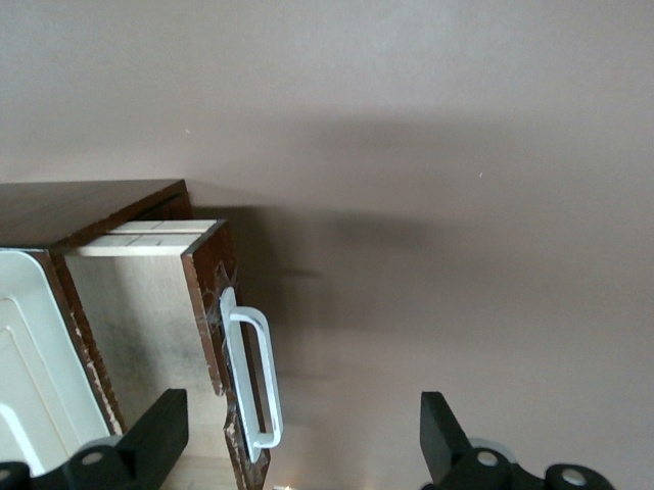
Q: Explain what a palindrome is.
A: A palindrome is a word or phrase that reads the same forwards and backwards, such as "level".
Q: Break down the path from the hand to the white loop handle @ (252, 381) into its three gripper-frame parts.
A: left 70 millimeters, down 130 millimeters, forward 244 millimeters
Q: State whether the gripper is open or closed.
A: The gripper is open, with its two black fingers spread wide apart.
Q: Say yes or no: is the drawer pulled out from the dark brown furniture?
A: Yes, the drawer is pulled out.
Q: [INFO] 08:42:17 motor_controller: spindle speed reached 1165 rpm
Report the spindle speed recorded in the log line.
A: The log line records a spindle speed of 1165 rpm.
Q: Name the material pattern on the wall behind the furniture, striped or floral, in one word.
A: Neither
